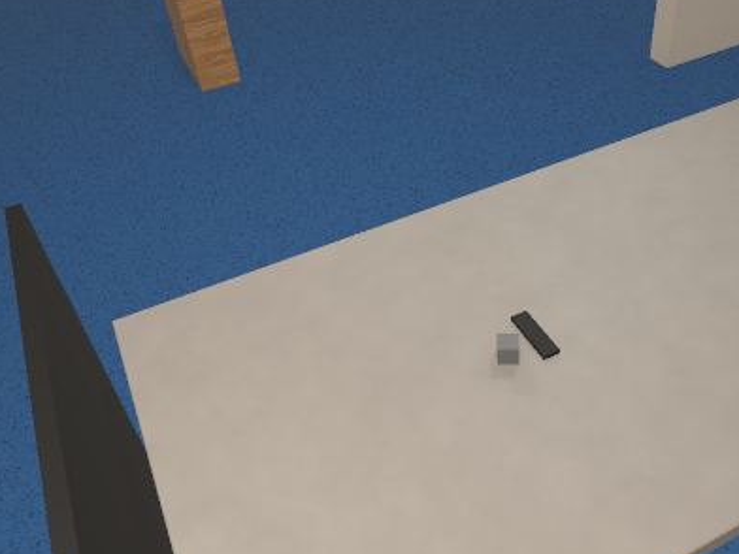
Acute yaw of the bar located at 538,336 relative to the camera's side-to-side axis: 67°
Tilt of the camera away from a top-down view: 48°
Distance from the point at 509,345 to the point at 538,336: 58 millimetres
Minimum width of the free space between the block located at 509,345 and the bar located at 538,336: 18 millimetres
